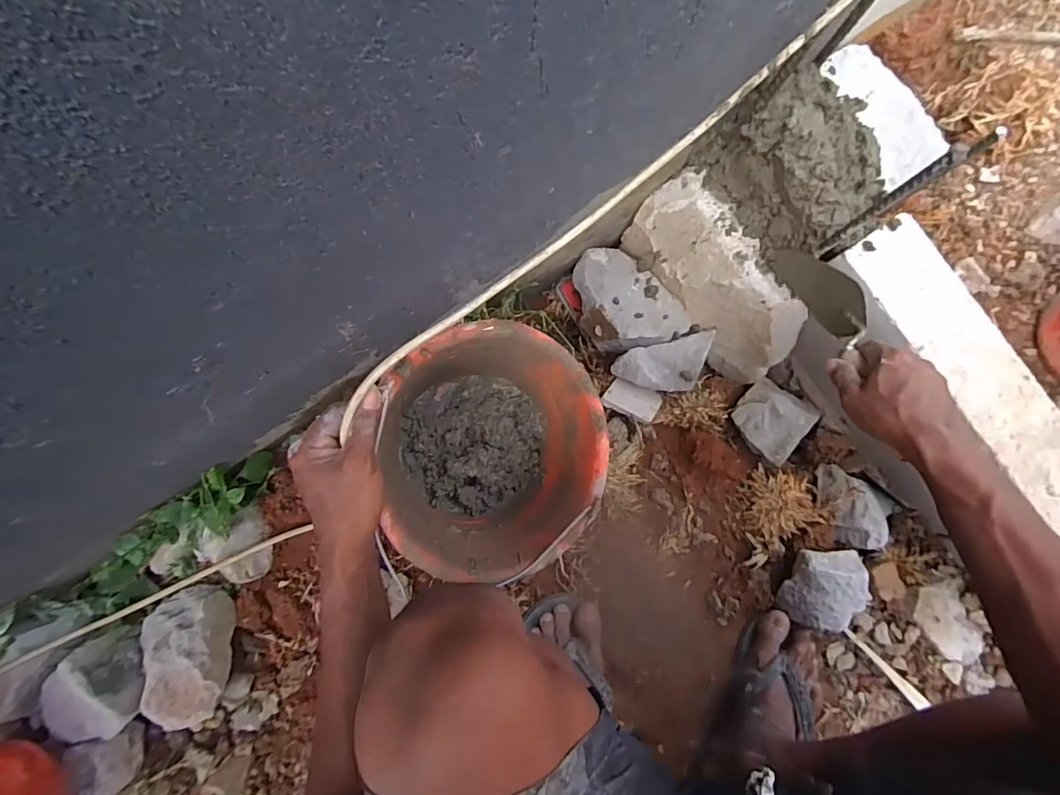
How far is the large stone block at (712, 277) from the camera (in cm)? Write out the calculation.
Edges: (651, 194), (778, 363)
True size ~ 30.1 cm
Size in the image = sqrt((778 - 651)**2 + (363 - 194)**2) = 211 px
Focal length ~ 500 px
Distance from the camera = focal length * true size / size in the image = 500 * 30.1 / 211 = 71.3 cm
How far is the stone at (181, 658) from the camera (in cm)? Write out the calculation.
Edges: (194, 586), (192, 730)
True size ~ 16.5 cm
Size in the image = sqrt((194 - 192)**2 + (730 - 586)**2) = 144 px
Distance from the camera = focal length * true size / size in the image = 500 * 16.5 / 144 = 57.3 cm
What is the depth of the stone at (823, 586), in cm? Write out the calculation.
Edges: (776, 597), (872, 597)
True size ~ 12.5 cm
Size in the image = 872 - 776 = 96 px
Distance from the camera = focal length * true size / size in the image = 500 * 12.5 / 96 = 65.1 cm
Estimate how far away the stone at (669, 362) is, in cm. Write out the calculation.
Edges: (610, 368), (712, 343)
True size ~ 15.1 cm
Size in the image = sqrt((712 - 610)**2 + (368 - 343)**2) = 105 px
Distance from the camera = focal length * true size / size in the image = 500 * 15.1 / 105 = 71.9 cm
